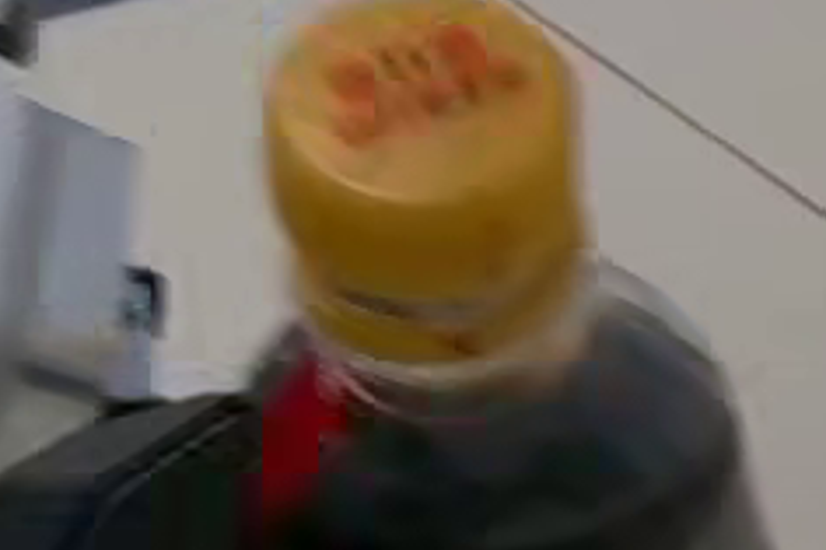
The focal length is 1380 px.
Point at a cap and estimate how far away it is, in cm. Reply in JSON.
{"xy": [421, 162], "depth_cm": 11.7}
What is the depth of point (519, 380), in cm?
13.6
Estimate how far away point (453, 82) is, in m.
0.12
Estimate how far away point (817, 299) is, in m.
0.37
